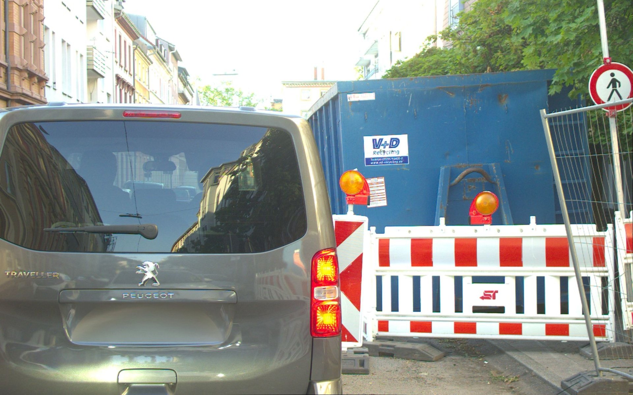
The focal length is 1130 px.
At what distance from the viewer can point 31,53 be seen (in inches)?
1324

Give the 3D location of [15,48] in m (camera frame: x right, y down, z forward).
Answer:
(-8.68, -4.17, 32.75)

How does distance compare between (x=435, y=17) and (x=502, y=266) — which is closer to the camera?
(x=502, y=266)

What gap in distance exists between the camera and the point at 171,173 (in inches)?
200

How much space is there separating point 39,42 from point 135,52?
101 ft

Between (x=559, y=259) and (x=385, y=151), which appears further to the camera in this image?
(x=385, y=151)

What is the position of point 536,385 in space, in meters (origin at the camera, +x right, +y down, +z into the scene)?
(1.74, 1.50, 8.83)

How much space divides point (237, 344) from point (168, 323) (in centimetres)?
32

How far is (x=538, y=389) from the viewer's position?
28.2 feet

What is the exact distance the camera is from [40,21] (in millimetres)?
35096

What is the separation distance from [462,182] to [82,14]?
36231 millimetres

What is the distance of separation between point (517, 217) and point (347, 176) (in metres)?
1.97

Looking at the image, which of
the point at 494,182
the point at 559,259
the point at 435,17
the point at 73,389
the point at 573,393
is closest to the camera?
the point at 73,389

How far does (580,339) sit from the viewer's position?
9464 mm

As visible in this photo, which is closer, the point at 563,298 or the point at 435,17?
the point at 563,298

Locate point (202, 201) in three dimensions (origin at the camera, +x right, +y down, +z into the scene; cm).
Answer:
(-50, 4, 503)

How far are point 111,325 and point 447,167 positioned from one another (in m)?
6.86

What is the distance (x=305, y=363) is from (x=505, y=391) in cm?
404

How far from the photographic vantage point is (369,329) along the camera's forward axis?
9.41 meters

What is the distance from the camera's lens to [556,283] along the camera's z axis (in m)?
11.5

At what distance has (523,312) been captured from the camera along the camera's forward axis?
11947 millimetres

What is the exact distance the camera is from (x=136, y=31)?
65353mm

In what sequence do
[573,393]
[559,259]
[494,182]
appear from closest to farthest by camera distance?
[573,393] → [559,259] → [494,182]
